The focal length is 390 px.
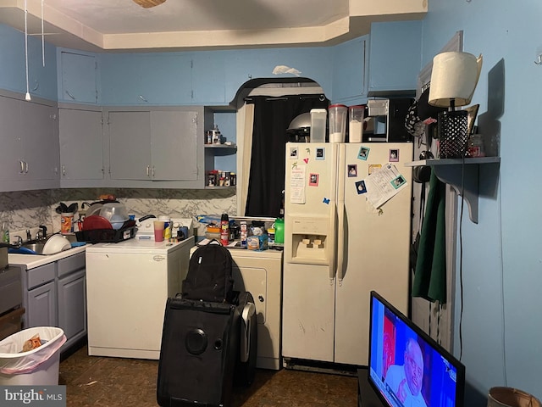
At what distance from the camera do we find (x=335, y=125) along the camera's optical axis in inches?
109

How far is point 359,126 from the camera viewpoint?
2.75 meters

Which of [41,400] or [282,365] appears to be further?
[282,365]

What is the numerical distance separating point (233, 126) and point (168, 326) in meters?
1.96

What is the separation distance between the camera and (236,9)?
274 cm

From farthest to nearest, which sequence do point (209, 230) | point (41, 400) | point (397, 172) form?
point (209, 230)
point (397, 172)
point (41, 400)

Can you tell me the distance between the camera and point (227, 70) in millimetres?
3344

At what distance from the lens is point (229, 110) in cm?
368

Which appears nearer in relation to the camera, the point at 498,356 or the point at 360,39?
the point at 498,356

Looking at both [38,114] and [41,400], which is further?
[38,114]

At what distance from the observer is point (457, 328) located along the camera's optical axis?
1.70 meters

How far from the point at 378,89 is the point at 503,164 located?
1640 millimetres

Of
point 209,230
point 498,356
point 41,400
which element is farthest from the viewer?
point 209,230

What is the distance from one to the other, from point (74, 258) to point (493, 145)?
293 centimetres

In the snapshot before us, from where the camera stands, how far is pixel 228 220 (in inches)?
133

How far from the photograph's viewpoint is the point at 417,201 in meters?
2.64

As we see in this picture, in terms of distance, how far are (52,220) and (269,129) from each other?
2.25 metres

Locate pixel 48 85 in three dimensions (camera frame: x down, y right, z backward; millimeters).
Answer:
(-974, -1833, -3213)

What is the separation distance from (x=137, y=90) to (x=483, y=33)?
9.21 ft

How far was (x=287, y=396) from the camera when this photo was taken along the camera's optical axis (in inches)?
104

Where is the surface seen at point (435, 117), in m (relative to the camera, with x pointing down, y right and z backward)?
(-0.38, 0.73, -1.72)

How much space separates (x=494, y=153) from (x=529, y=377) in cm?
71

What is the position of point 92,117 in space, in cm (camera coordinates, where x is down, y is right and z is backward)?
(-76, -158, -345)
